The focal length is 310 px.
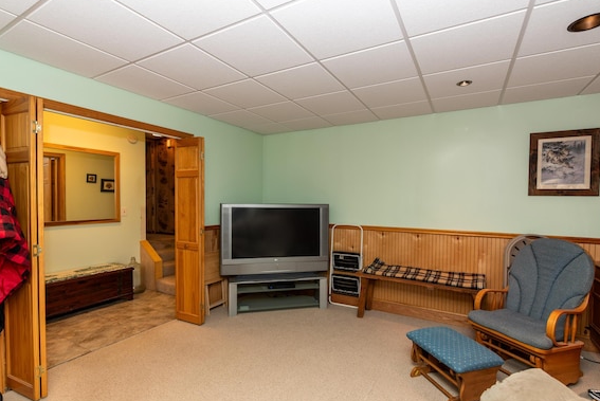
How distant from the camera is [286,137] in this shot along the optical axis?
4.93 m

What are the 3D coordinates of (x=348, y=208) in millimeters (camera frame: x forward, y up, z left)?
(4443, -126, -691)

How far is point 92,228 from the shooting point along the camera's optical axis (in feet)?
15.0

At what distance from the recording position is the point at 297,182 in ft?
15.9

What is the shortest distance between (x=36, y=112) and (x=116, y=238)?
3.03 meters

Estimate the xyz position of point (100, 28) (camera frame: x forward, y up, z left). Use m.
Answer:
(1.99, 1.06, 1.23)

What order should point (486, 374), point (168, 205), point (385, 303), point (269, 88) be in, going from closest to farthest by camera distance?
point (486, 374), point (269, 88), point (385, 303), point (168, 205)

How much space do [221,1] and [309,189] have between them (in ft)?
10.5

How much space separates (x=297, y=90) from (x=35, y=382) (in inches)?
122

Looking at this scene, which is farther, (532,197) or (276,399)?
(532,197)

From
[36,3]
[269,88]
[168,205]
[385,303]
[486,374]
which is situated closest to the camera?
[36,3]

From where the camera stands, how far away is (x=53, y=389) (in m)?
2.34

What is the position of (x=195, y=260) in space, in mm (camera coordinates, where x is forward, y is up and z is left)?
(3676, -710, 1223)

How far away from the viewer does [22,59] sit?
242cm

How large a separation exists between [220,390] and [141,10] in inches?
101

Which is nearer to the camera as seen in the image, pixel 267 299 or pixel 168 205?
pixel 267 299

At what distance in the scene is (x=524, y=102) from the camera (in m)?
3.37

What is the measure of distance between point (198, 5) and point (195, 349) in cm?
283

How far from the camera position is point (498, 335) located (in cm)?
253

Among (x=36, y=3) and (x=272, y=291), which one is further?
(x=272, y=291)

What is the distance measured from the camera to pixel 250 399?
88.2 inches

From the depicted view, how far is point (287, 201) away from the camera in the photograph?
4907 millimetres

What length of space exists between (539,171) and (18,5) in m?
4.42
